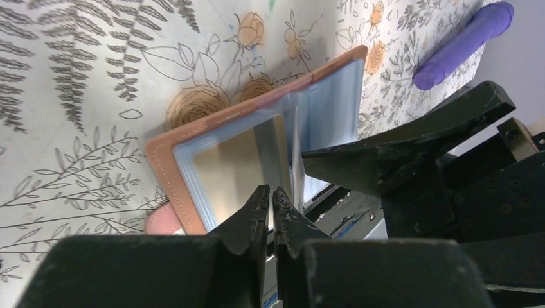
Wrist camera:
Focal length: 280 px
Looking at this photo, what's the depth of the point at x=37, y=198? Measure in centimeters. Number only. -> 10.8
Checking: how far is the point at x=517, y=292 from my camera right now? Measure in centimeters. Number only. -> 10.7
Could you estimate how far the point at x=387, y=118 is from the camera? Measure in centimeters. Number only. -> 32.7
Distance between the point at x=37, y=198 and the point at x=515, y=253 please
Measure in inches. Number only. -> 7.3
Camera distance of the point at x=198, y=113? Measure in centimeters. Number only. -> 14.6
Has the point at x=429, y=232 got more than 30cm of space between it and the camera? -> no
